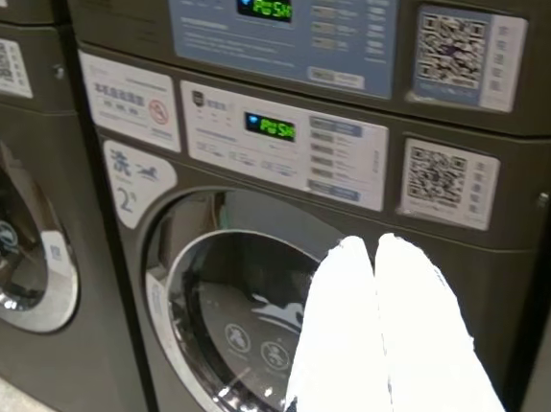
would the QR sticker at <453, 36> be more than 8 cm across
Nope.
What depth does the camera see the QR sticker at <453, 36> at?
~579 mm.
